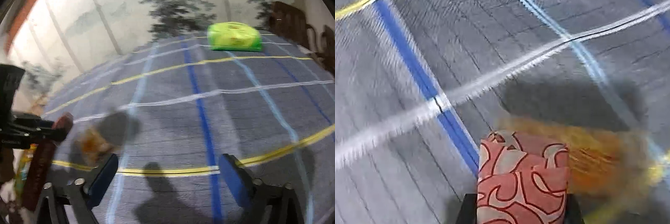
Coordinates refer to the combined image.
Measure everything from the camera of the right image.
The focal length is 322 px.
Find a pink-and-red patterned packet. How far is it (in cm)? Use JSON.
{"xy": [522, 209], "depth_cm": 10.1}
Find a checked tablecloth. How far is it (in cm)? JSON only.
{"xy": [398, 60], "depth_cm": 20.0}
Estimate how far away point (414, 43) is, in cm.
20.7
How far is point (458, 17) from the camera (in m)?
0.224
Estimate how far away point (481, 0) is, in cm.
23.4
